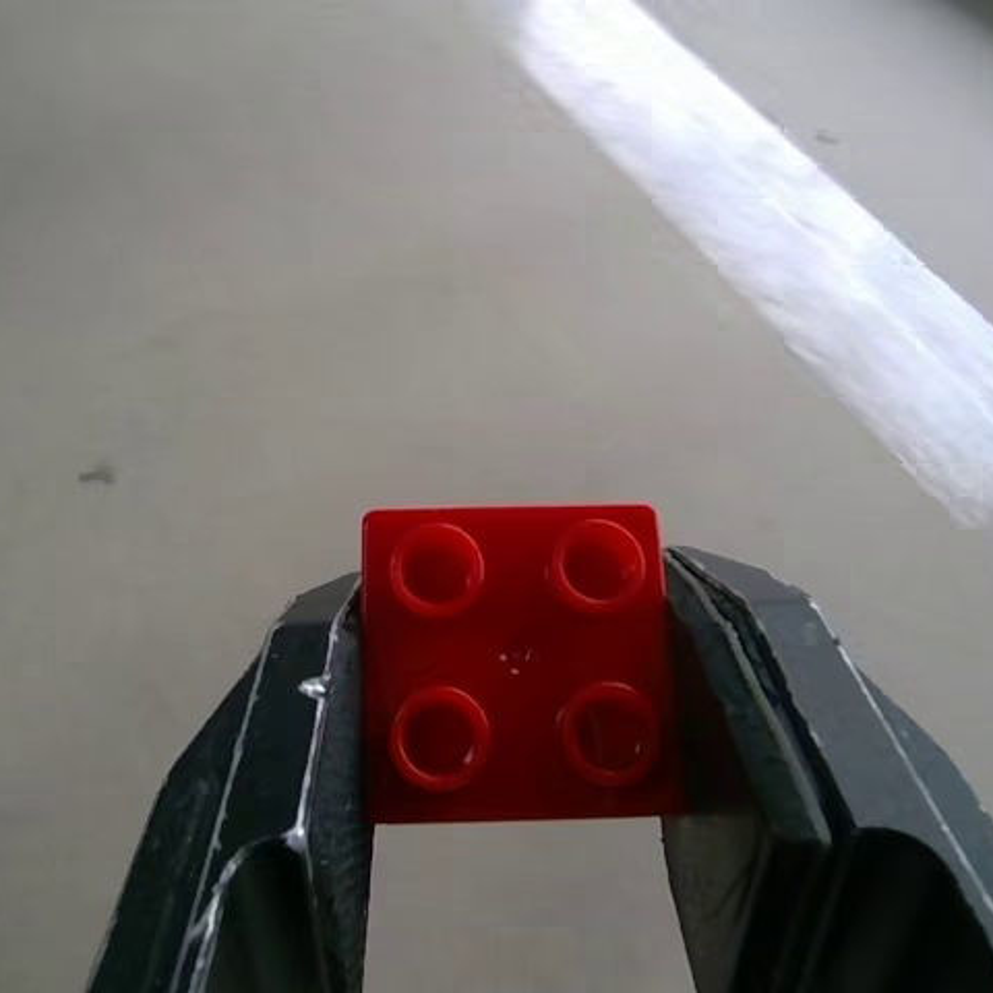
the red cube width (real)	30 millimetres
